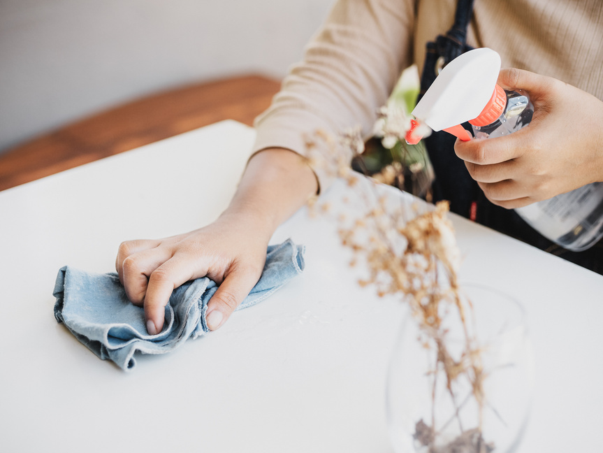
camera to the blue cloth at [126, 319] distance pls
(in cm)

66.9

